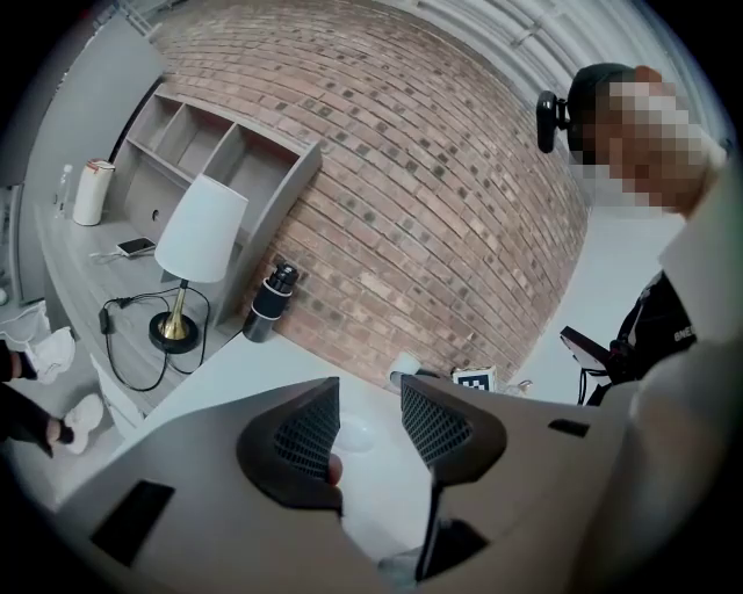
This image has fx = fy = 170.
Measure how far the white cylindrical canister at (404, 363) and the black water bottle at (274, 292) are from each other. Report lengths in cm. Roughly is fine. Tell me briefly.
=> Around 37 cm, point to point.
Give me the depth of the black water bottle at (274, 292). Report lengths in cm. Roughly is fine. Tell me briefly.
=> 44 cm or so.
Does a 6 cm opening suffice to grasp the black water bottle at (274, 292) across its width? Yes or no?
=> no
